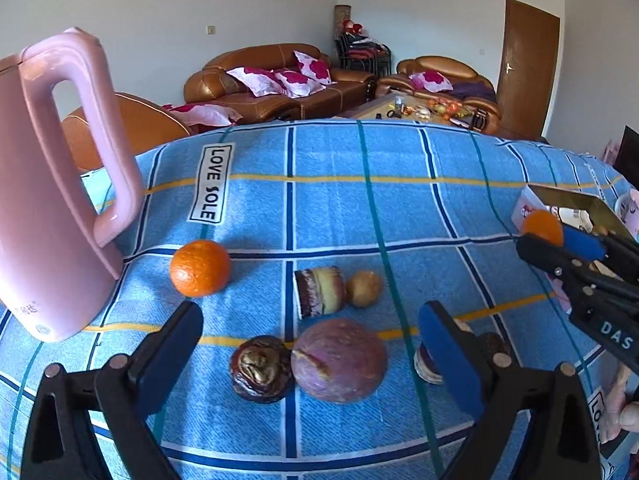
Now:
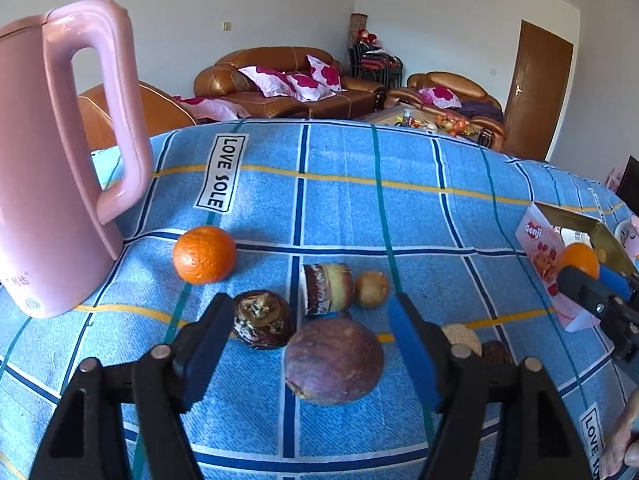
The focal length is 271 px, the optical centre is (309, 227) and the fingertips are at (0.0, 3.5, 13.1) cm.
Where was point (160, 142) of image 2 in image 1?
[149, 160]
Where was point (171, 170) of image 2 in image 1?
[163, 186]
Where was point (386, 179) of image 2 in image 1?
[375, 175]
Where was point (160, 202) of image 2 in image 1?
[154, 219]
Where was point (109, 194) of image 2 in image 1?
[104, 217]
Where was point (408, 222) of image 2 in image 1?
[400, 216]
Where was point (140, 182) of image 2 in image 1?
[132, 203]
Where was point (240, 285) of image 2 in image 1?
[237, 294]
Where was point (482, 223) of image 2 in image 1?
[476, 210]
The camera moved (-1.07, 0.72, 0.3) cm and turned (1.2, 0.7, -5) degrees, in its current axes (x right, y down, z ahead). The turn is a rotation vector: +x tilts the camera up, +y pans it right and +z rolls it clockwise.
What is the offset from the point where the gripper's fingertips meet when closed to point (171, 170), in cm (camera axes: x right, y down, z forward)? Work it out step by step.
In image 1: (163, 186)
Lens distortion: too large to triangulate
Depth by eye ≈ 25.3 cm
Right of the camera ≈ -14.5 cm
Down from the camera ≈ -6.0 cm
Offset = (right, down, depth) − fingertips = (-14.5, -6.0, 25.3) − (0.0, 3.5, 13.1) = (-14.5, -9.5, 12.2) cm
Between the fingers? no
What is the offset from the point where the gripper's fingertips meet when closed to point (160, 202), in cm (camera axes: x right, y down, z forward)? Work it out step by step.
In image 1: (154, 219)
Lens distortion: too large to triangulate
Depth by eye ≈ 23.7 cm
Right of the camera ≈ -14.7 cm
Down from the camera ≈ -2.5 cm
Offset = (right, down, depth) − fingertips = (-14.7, -2.5, 23.7) − (0.0, 3.5, 13.1) = (-14.7, -6.0, 10.6) cm
Between the fingers? no
